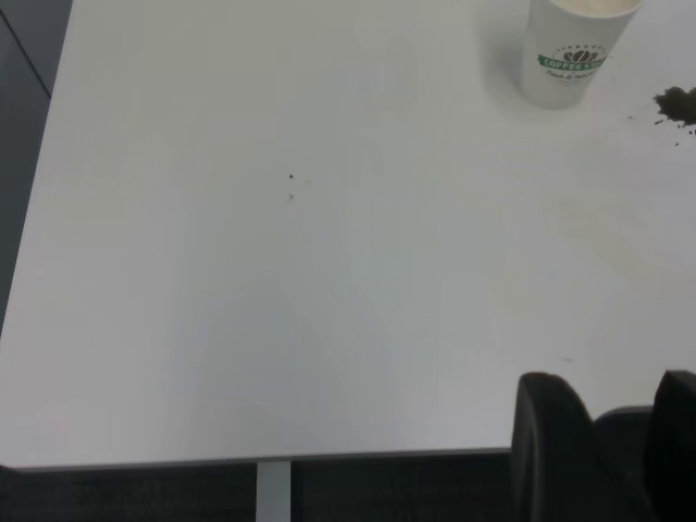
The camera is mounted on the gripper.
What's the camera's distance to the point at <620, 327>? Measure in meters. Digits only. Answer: 0.512
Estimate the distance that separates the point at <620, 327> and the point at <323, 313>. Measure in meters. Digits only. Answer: 0.227
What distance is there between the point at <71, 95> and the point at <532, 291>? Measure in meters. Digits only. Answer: 0.448
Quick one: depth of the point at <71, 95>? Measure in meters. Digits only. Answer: 0.618
